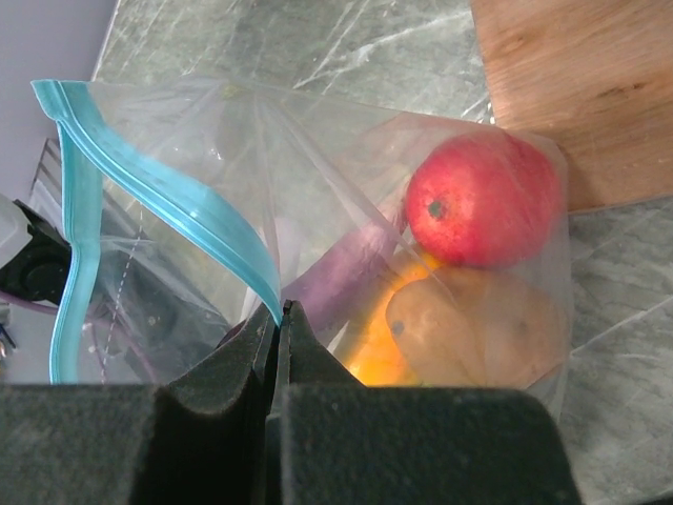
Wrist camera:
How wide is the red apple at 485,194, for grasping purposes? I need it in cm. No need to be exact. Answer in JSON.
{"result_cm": 8}

